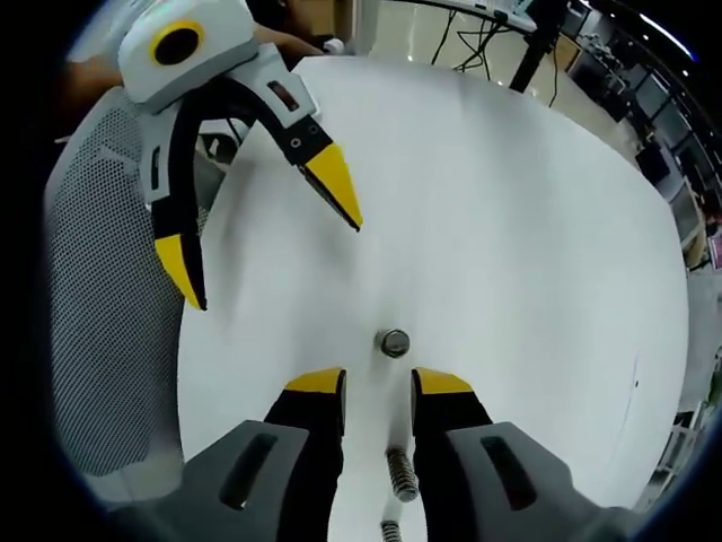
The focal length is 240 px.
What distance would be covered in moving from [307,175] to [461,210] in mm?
142

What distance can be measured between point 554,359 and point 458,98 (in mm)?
341

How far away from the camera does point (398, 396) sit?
0.157 metres

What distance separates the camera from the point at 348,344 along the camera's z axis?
16.7 centimetres

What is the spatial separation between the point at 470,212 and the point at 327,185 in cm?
14.0

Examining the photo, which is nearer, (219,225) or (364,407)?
(364,407)

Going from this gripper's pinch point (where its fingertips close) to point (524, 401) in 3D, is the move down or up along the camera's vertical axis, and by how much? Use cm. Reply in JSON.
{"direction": "down", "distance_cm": 5.6}

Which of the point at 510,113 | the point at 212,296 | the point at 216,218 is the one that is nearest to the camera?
the point at 212,296

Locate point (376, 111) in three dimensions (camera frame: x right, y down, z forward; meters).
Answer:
(0.007, -0.184, 0.238)

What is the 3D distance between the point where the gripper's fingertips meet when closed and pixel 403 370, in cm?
4.5

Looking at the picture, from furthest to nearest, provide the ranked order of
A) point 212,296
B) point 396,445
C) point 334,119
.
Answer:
1. point 334,119
2. point 212,296
3. point 396,445

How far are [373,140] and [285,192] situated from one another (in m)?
0.104

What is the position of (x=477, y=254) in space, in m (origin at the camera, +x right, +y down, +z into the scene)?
(0.093, -0.011, 0.191)

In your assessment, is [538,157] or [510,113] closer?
[538,157]

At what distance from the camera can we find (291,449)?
4.8cm

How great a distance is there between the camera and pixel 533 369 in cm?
16.3

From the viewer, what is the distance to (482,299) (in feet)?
0.590

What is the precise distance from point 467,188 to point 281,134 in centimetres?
17.5

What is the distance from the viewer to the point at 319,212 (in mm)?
197

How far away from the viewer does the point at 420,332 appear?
0.563 ft

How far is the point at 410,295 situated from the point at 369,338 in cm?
4.4

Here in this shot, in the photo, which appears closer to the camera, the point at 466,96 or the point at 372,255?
the point at 372,255

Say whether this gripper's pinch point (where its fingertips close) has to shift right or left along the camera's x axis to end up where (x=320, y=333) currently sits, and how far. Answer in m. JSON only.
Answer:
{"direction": "left", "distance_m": 0.040}

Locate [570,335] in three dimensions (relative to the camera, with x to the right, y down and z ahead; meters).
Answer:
(0.203, 0.069, 0.172)

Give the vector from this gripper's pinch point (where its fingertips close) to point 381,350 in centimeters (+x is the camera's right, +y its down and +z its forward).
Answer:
(0.5, -0.2, 3.9)

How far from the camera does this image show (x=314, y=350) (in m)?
0.165

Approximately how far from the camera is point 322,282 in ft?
0.590
